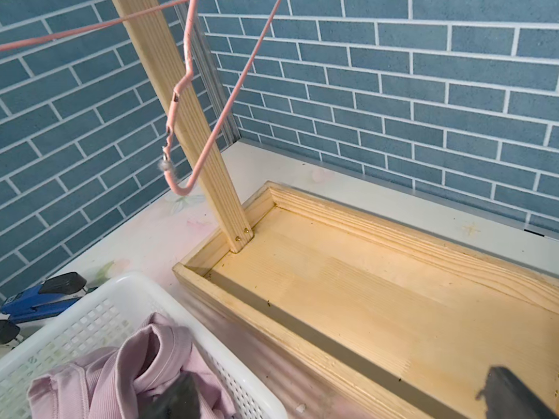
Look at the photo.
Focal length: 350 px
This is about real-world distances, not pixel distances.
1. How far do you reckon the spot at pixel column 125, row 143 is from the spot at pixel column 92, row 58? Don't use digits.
eighteen centimetres
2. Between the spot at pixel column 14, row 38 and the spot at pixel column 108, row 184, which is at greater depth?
the spot at pixel column 108, row 184
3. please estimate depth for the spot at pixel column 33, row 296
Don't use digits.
sixty-six centimetres
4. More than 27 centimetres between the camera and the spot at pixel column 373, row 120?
yes
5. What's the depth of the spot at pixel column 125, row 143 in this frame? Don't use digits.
eighty-five centimetres
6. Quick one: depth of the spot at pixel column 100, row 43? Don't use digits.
seventy-six centimetres
